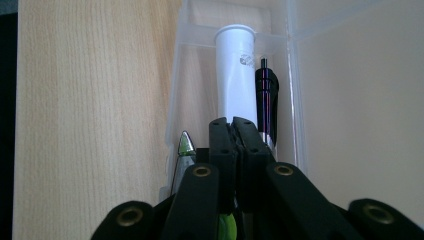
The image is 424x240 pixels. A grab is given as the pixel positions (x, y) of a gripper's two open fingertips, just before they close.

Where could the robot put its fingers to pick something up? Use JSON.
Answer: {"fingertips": [[237, 85], [293, 78]]}

